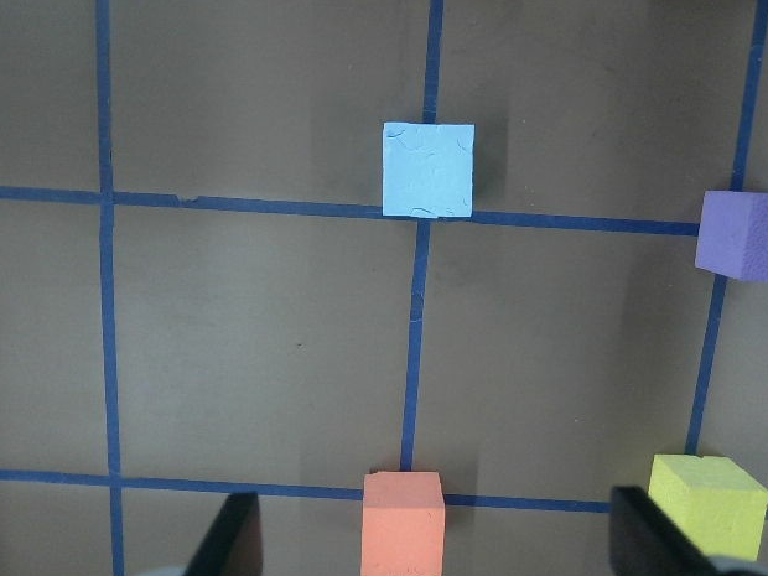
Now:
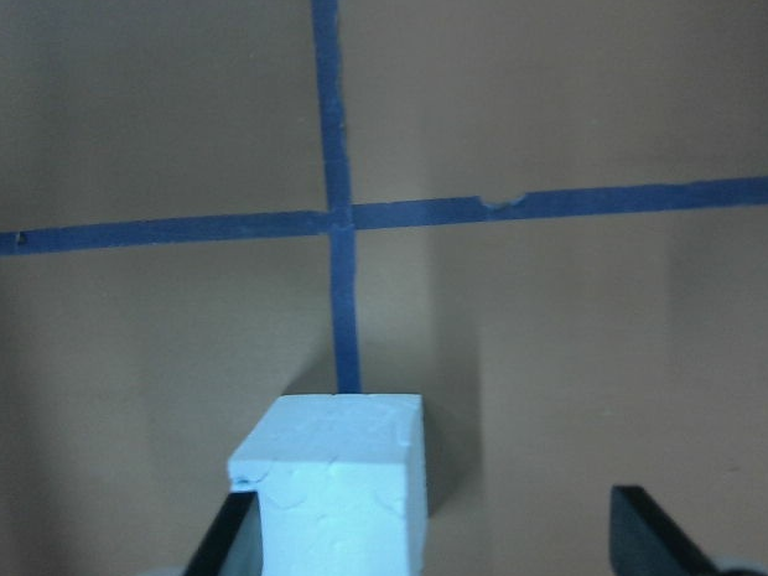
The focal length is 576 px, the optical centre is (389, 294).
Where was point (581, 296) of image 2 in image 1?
[224, 250]
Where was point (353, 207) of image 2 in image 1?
[113, 192]
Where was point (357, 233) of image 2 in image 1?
[114, 206]
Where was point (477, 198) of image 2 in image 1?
[175, 195]
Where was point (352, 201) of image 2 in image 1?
[113, 189]
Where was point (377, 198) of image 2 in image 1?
[126, 189]
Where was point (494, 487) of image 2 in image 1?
[181, 347]
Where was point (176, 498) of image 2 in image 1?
[5, 344]
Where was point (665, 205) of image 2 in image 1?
[263, 209]
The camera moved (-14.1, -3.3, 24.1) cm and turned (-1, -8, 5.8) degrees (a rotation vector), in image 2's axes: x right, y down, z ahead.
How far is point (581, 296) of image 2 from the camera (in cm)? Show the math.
Match in image 1: (224, 250)
Lens distortion: small
With the camera's turn undone = (224, 250) rotated by (1, 8, -5.8) degrees = (304, 254)
Shift in x = 304 − 581 = -277 px
Pixels from centre = 304 − 389 = -85 px
Depth = (focal length × move right − pixels from centre × move ahead) / shift = (576 × (-14.1) − (-85) × 24.1) / (-277) = (-8121.6 − (-2048.5)) / (-277) = -6073.1 / (-277) = 21.9 cm
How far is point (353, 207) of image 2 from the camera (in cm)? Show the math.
Match in image 1: (113, 192)
Lens distortion: small
With the camera's turn undone = (113, 192) rotated by (1, 8, -5.8) degrees = (197, 211)
Shift in x = 197 − 353 = -156 px
Pixels from centre = 197 − 389 = -192 px
Depth = (focal length × move right − pixels from centre × move ahead) / shift = (576 × (-14.1) − (-192) × 24.1) / (-156) = (-8121.6 − (-4627.2)) / (-156) = -3494.4 / (-156) = 22.4 cm
